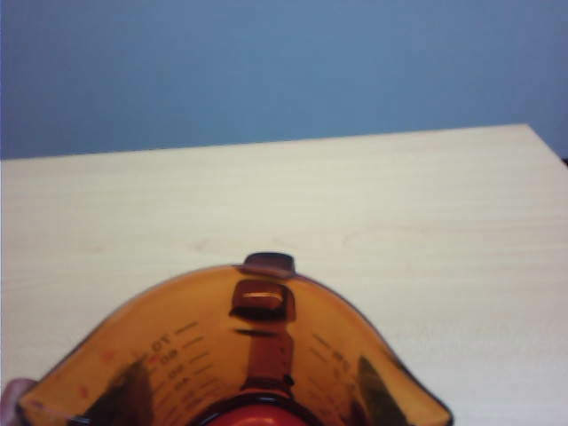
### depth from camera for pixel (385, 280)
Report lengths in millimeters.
302 millimetres.

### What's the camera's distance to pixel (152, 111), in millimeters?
496 millimetres.

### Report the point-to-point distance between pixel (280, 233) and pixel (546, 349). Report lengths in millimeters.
210 millimetres.

